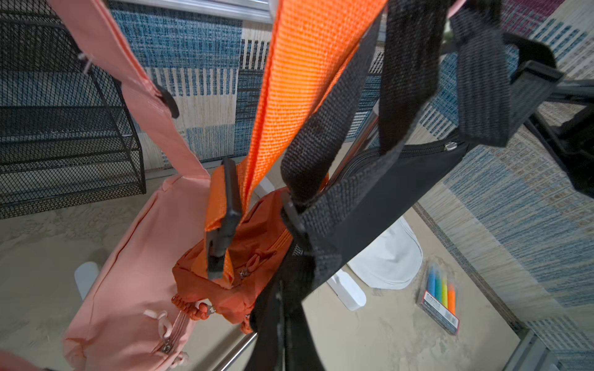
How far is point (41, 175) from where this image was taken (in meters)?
0.393

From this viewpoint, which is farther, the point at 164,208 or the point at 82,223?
the point at 82,223

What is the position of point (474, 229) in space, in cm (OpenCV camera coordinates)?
(58.0, 14.4, 64.1)

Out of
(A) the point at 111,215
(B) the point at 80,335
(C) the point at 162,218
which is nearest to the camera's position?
(B) the point at 80,335

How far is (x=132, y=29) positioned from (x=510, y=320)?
3.538ft

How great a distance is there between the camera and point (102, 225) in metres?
0.438

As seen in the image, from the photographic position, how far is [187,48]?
1.281 feet

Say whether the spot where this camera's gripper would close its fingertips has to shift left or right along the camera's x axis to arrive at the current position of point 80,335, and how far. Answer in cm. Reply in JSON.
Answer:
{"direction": "left", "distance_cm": 23.7}

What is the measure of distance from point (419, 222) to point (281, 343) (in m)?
0.758

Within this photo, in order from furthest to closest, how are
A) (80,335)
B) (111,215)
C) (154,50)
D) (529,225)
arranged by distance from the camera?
1. (529,225)
2. (111,215)
3. (154,50)
4. (80,335)

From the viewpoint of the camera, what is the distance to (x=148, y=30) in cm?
34.5

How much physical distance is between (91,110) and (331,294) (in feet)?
1.963

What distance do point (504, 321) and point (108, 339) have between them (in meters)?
0.865

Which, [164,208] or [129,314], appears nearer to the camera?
[129,314]

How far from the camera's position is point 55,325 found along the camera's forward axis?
336 millimetres

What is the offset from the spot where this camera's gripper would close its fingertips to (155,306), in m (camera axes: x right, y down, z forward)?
(-0.178, 0.109, 0.184)

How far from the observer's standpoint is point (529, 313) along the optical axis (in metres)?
0.565

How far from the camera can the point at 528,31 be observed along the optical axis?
466mm

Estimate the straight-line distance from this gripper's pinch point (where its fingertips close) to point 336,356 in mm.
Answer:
430

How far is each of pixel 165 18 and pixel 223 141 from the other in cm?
29.5

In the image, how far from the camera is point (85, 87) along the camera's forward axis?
1.171 ft

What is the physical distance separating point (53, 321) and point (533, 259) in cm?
104.0

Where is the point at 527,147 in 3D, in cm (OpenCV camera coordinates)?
(59.0, -7.5, 50.9)

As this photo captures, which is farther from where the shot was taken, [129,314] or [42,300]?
[42,300]

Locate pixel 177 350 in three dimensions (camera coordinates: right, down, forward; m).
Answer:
(-0.123, 0.180, 0.233)

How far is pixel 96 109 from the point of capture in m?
0.385

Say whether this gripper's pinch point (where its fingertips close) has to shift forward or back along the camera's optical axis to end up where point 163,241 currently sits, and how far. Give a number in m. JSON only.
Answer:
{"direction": "forward", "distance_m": 0.222}
